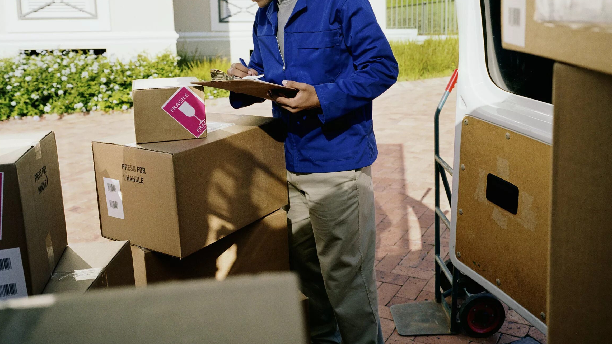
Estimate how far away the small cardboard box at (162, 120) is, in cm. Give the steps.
Endpoints: (133, 108), (203, 108)
True size ~ 28.2 cm
Size in the image = 203 - 133 = 70 px
Focal length ~ 560 px
Distance from the camera = focal length * true size / size in the image = 560 * 28.2 / 70 = 225.6 cm
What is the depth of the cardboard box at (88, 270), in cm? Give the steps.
Endpoints: (43, 289), (134, 284)
True size ~ 34.1 cm
Size in the image = sqrt((134 - 43)**2 + (289 - 284)**2) = 91 px
Distance from the camera = focal length * true size / size in the image = 560 * 34.1 / 91 = 209.8 cm
